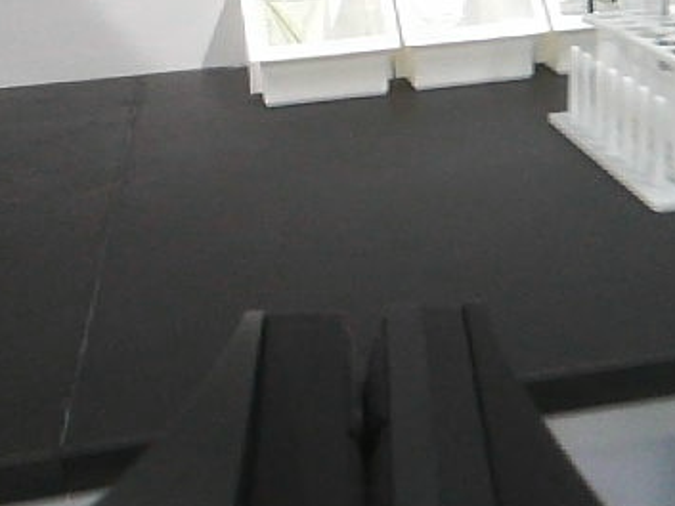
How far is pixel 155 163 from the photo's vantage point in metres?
0.825

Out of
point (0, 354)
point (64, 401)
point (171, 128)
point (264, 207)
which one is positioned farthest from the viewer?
point (171, 128)

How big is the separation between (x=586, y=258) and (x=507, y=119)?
0.295 metres

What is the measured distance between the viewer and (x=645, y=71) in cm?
70.2

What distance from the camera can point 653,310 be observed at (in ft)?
1.736

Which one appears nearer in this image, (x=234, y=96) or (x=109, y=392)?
(x=109, y=392)

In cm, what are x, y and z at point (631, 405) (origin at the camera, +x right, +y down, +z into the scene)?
(15.2, 7.8, 49.9)

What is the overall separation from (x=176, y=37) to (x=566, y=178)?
0.589m

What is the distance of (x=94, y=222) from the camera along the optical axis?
710mm

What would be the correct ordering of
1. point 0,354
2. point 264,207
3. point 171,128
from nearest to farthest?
point 0,354, point 264,207, point 171,128

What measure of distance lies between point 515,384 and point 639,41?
66.1cm

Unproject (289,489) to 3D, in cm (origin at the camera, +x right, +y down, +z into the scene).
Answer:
(-0.4, 2.2, 9.3)

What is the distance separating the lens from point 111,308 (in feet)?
1.918

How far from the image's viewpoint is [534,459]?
0.092m

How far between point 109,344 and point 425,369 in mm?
463

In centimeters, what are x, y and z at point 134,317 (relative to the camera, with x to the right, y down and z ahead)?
(-12.0, 3.8, 57.2)

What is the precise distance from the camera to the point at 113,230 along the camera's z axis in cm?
69.5

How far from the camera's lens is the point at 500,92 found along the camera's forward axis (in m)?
0.939

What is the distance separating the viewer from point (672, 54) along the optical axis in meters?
0.660

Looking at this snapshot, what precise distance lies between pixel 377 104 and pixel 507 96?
131mm

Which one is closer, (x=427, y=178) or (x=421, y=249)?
(x=421, y=249)

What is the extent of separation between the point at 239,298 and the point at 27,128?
0.473 m
